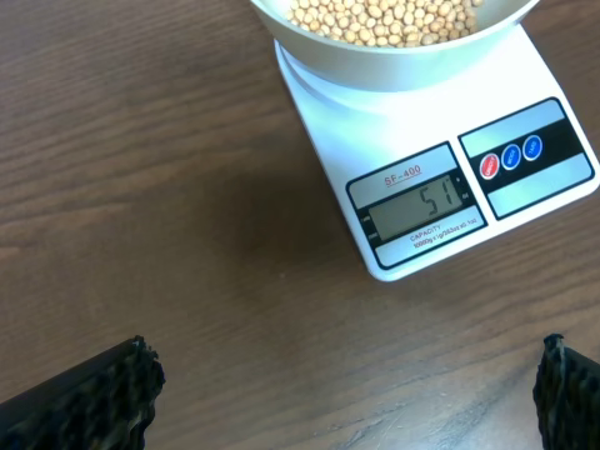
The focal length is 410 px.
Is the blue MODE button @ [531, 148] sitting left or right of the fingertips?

Right.

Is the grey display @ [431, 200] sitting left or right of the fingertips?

Right.

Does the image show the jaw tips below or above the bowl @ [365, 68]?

Below.

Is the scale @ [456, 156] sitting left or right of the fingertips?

Right.

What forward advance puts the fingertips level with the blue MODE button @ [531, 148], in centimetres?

16 cm.

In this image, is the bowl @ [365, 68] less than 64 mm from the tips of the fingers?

Nope.

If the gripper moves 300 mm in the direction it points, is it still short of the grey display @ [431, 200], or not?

Nope.

